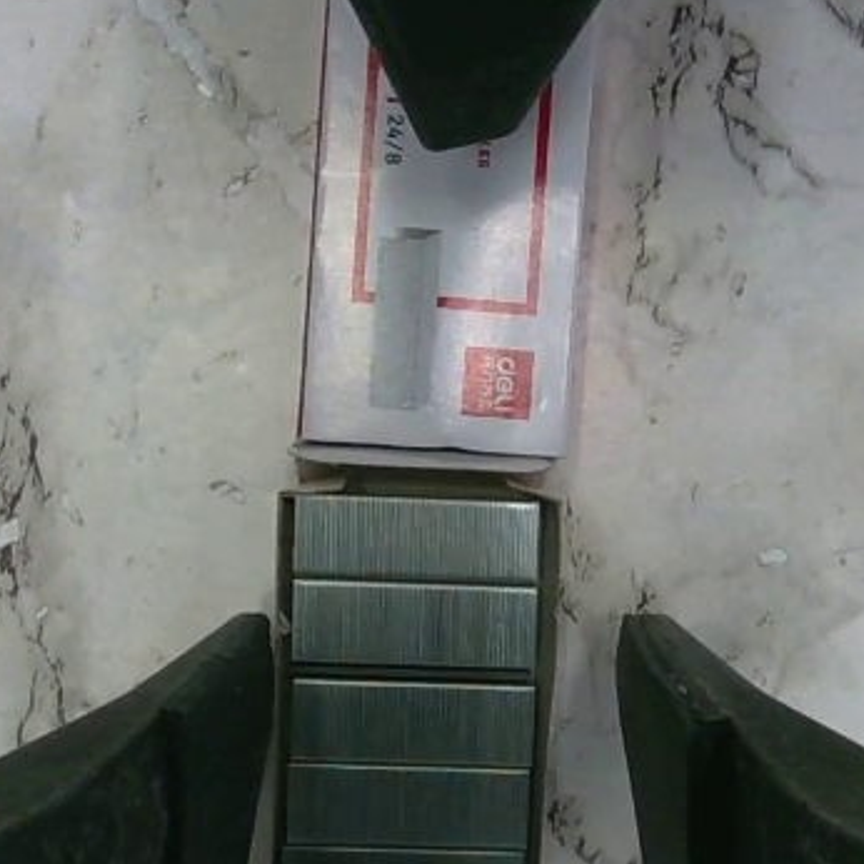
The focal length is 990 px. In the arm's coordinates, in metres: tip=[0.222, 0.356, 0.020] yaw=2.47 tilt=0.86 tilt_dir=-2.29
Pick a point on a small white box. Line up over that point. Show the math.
Small white box: pixel (445, 263)
Going straight down, the gripper lands at: (446, 632)
Error right in the picture ≈ 0.000 m
Error up in the picture ≈ 0.053 m
Picture right, in the arm's axes = (cos(yaw), sin(yaw)) = (cos(2.47), sin(2.47)) = (-0.783, 0.622)
Picture up, in the arm's axes = (-sin(yaw), cos(yaw)) = (-0.622, -0.783)
Move = error right · picture right + error up · picture up = 0.000 · (-0.783, 0.622) + 0.053 · (-0.622, -0.783) = (-0.033, -0.041) m
Goal = tip + move = (0.222, 0.356) + (-0.033, -0.041) = (0.189, 0.315) m
Distance to move = √((-0.033)² + (-0.041)²) = 0.053 m
Lined up before the move (within 0.02 m)? 0.053 ≥ 0.02, so no
